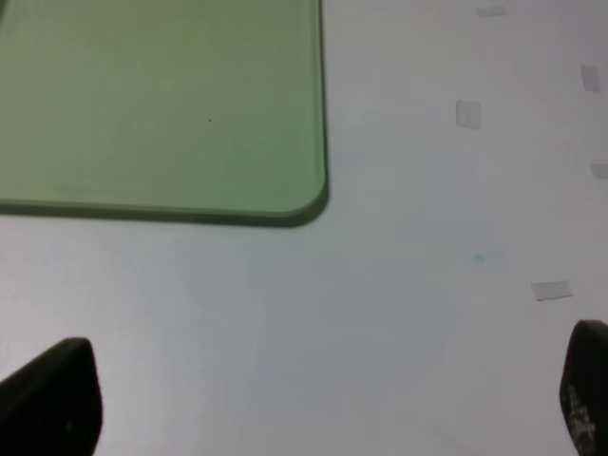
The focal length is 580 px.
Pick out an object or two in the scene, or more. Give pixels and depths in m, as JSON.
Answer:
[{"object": "tray", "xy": [161, 94], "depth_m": 0.444}]

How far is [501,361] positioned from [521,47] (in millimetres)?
289

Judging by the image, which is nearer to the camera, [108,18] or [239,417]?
[239,417]

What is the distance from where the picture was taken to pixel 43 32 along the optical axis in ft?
1.52

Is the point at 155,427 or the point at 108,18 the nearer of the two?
the point at 155,427

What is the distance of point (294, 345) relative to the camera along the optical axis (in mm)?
355

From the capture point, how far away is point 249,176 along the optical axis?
0.42 m

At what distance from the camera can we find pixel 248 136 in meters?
0.43

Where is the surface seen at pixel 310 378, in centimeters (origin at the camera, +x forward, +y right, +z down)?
(34.4, 0.4, 9.2)

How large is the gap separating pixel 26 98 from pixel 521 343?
1.273 feet

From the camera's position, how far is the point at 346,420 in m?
0.33

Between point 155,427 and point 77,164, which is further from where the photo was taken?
point 77,164

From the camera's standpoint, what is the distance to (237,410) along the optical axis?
329 mm

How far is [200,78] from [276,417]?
265 millimetres

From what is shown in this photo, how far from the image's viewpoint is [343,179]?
42.7cm

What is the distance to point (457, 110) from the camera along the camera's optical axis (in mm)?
465

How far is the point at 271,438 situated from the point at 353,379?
0.06 meters

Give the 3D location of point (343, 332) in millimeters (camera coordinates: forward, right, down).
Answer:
(363, 26, 69)
